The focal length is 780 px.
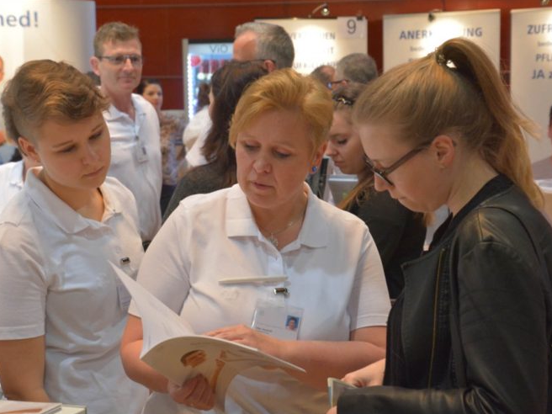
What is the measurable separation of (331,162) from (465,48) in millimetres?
2148

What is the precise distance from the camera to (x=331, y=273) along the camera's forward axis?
180 centimetres

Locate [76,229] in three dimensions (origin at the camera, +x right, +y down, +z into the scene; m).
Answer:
(-0.50, 0.06, 1.94)

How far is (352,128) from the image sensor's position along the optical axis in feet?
8.86

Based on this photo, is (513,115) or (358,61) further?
(358,61)

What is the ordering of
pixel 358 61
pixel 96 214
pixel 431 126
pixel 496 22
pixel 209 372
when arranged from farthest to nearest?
pixel 496 22 > pixel 358 61 > pixel 96 214 > pixel 209 372 > pixel 431 126

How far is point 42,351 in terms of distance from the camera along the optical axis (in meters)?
1.85

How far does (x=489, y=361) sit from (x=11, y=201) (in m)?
1.26

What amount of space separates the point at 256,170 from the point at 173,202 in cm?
80

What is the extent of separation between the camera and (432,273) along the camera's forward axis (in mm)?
1271

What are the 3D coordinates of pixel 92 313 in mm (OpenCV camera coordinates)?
(-455, 263, 1934)

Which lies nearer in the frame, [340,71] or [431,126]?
[431,126]

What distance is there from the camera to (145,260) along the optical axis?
1.81 meters

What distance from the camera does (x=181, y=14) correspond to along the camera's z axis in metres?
10.6

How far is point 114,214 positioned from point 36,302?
0.36m

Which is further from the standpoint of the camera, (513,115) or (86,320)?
(86,320)

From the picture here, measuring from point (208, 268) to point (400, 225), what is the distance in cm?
83

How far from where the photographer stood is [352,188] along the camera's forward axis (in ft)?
8.79

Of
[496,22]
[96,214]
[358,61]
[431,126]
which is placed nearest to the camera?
[431,126]

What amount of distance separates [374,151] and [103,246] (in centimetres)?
90

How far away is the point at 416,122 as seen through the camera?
4.25ft

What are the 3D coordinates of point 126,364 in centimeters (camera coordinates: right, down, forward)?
(-34, 35, 175)

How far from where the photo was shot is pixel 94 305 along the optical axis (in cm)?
193
